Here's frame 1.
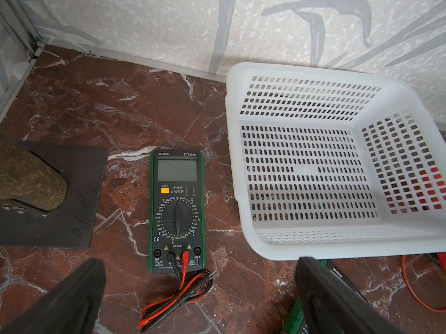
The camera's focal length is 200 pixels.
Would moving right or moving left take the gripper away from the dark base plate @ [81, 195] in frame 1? right
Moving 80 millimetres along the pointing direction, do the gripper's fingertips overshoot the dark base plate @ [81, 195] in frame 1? no
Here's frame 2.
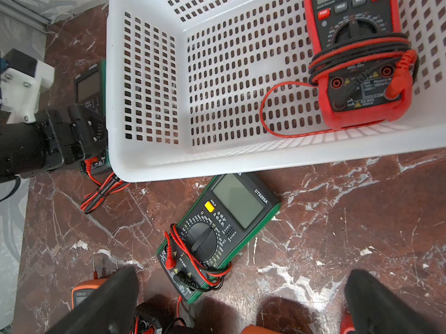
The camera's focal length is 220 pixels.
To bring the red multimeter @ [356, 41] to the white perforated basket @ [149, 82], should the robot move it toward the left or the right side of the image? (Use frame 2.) left
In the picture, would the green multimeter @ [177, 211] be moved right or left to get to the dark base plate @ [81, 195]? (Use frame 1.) left
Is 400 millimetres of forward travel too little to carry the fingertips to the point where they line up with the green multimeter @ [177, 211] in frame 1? no
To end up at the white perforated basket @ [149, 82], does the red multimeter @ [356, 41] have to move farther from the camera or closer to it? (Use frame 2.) farther
